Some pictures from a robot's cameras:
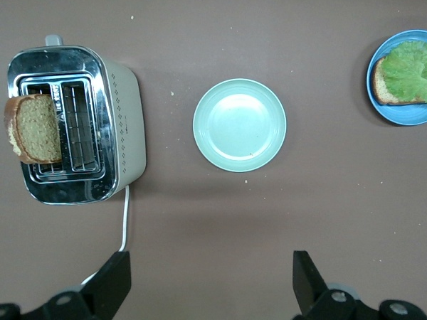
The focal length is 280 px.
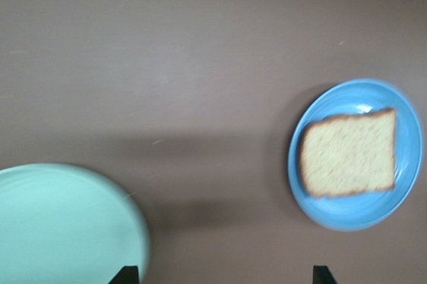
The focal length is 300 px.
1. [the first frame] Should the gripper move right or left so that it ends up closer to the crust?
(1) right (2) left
2
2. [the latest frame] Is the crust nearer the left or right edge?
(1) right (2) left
1
